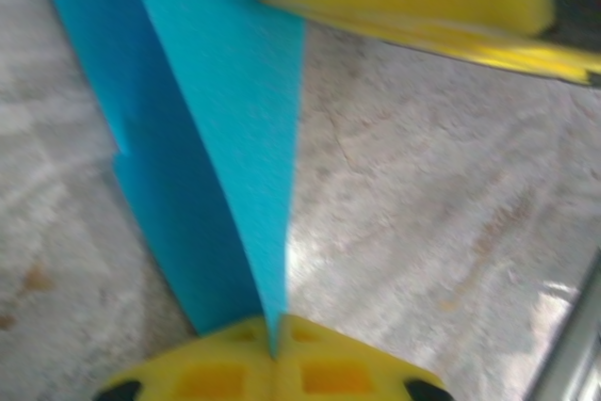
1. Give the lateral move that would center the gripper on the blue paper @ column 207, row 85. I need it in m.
0.012 metres to the left.
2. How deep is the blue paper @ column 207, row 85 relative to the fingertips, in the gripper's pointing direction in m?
0.008 metres.
